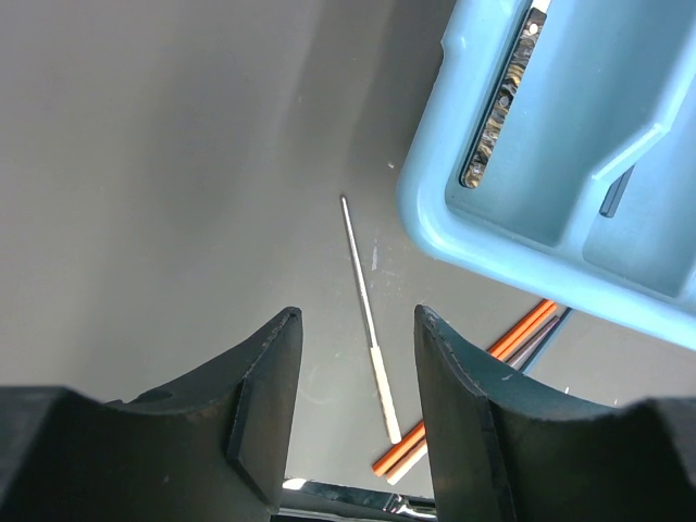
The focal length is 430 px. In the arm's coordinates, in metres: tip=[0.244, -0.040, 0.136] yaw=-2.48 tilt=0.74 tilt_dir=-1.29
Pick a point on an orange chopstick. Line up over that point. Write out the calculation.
Orange chopstick: pixel (516, 334)
Where the gripper would land: (295, 257)
Error right in the image ≈ 0.167 m
Error up in the image ≈ -0.070 m
Image right, in the arm's axes = (cos(yaw), sin(yaw)) = (cos(-2.48), sin(-2.48)) = (-0.789, -0.614)
Image up, in the arm's axes = (-sin(yaw), cos(yaw)) = (0.614, -0.789)
Move = error right × image right + error up × image up = 0.167 × (-0.789, -0.614) + (-0.070) × (0.614, -0.789) = (-0.175, -0.047) m
Target = tip + move = (0.244, -0.040) + (-0.175, -0.047) = (0.069, -0.087) m
Distance to move = √((-0.175)² + (-0.047)²) = 0.181 m
Lined up to begin with (within 0.02 m)? 0.181 ≥ 0.02, so no
